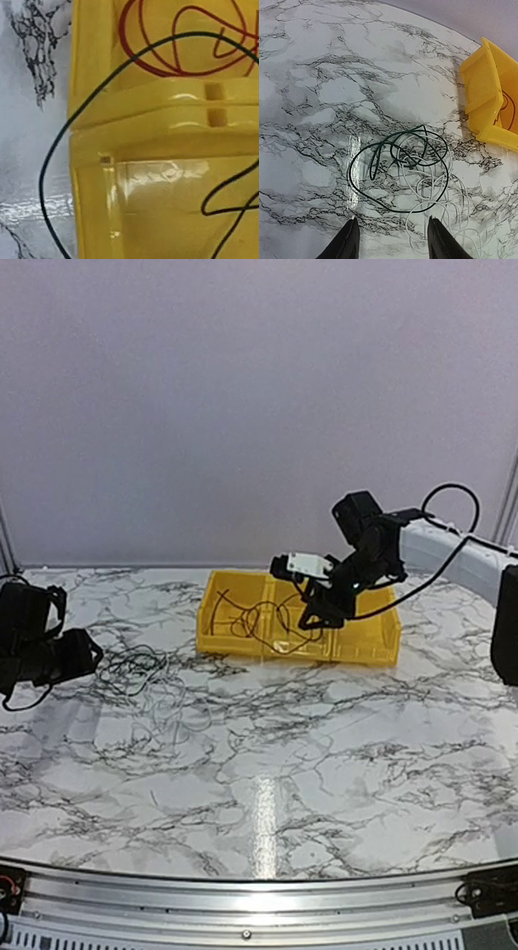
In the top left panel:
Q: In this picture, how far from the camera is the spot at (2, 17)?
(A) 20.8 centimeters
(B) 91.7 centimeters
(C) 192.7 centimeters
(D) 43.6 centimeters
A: A
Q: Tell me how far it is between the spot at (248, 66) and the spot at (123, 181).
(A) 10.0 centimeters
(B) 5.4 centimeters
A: A
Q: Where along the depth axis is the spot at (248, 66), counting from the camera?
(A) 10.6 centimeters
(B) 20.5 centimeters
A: B
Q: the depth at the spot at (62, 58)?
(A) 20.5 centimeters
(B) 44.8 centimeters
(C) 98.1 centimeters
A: A
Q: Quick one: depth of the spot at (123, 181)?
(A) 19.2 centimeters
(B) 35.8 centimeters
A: A
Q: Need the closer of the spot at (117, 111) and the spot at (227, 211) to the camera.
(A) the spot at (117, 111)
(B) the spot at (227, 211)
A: A
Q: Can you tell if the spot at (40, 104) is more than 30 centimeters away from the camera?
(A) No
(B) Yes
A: A
